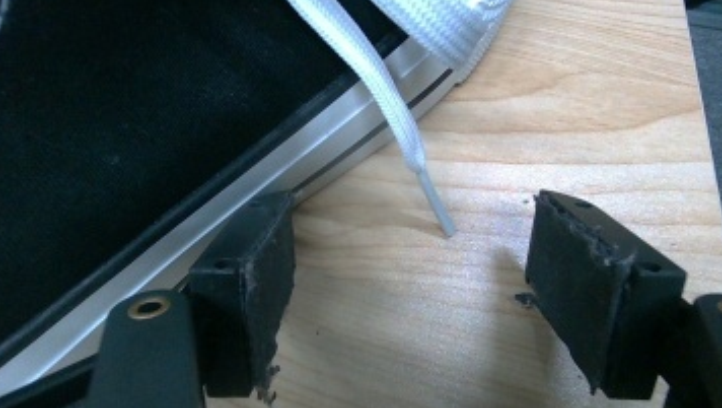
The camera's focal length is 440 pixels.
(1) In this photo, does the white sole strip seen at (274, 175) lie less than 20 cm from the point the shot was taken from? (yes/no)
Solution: yes
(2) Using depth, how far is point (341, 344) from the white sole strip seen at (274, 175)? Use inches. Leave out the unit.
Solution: 1.7
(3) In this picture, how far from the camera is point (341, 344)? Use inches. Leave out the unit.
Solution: 4.0
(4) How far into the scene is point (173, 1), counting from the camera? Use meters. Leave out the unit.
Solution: 0.073
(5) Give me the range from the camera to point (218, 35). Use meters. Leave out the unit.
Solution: 0.080
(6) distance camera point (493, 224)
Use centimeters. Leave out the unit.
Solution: 11.7
